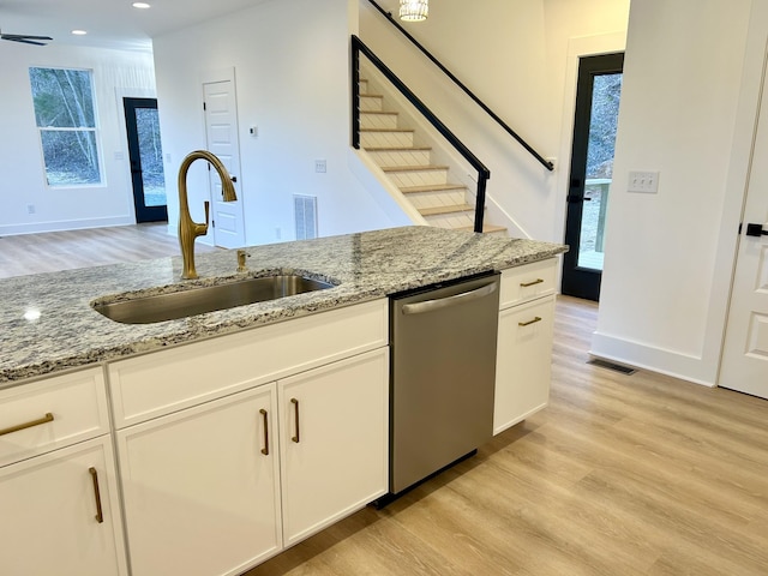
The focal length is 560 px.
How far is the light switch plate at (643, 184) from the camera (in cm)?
332.4
